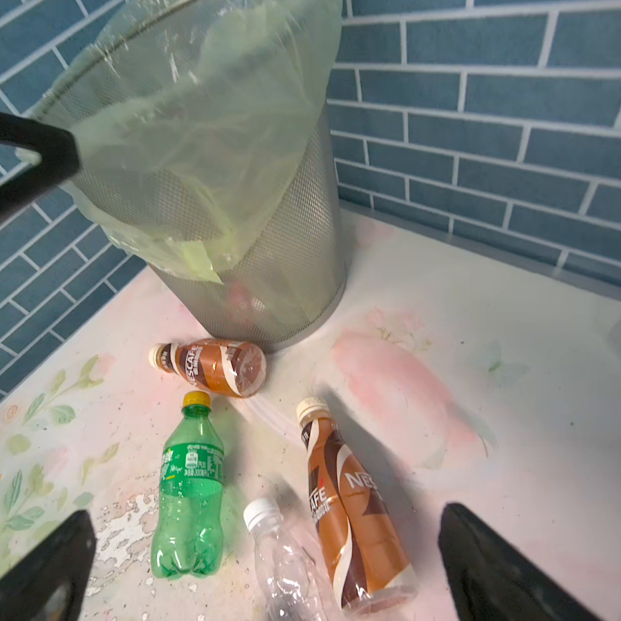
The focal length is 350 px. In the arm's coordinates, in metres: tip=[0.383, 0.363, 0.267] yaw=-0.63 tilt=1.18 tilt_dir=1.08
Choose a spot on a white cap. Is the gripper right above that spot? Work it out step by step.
White cap: at (262, 507)
Spot straight below the gripper: (352, 590)
Error right in the picture: about -0.072 m
Error up in the picture: about 0.060 m
Picture right, in the arm's axes = (cos(yaw), sin(yaw)) = (cos(-0.63), sin(-0.63)) = (0.808, -0.589)
Picture up, in the arm's axes = (-sin(yaw), cos(yaw)) = (0.589, 0.808)
Move = error right * picture right + error up * picture up = -0.072 * (0.808, -0.589) + 0.060 * (0.589, 0.808) = (-0.023, 0.091) m
Target = tip + move = (0.383, 0.363) + (-0.023, 0.091) = (0.360, 0.454) m
Distance to move = sqrt((-0.023)^2 + 0.091^2) = 0.094 m
Lined up (within 0.02 m)? 0.094 >= 0.02, so no
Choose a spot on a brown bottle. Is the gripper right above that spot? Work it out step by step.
Brown bottle: at (373, 578)
Spot straight below the gripper: (352, 590)
Error right in the picture: about 0.014 m
Error up in the picture: about 0.006 m
Picture right, in the arm's axes = (cos(yaw), sin(yaw)) = (cos(-0.63), sin(-0.63)) = (0.808, -0.589)
Picture up, in the arm's axes = (-sin(yaw), cos(yaw)) = (0.589, 0.808)
Move = error right * picture right + error up * picture up = 0.014 * (0.808, -0.589) + 0.006 * (0.589, 0.808) = (0.015, -0.003) m
Target = tip + move = (0.383, 0.363) + (0.015, -0.003) = (0.398, 0.360) m
Distance to move = sqrt(0.015^2 + (-0.003)^2) = 0.015 m
Lined up (within 0.02 m)? 0.015 < 0.02, so yes
